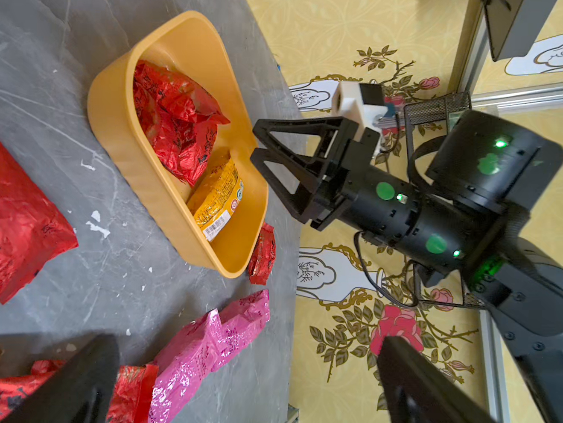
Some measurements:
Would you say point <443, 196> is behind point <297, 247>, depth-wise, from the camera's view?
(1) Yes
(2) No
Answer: 2
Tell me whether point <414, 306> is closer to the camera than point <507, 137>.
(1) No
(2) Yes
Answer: 1
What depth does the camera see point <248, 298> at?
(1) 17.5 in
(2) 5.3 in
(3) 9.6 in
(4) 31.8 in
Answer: 1
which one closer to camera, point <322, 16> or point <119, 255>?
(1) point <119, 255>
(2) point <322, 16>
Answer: 1
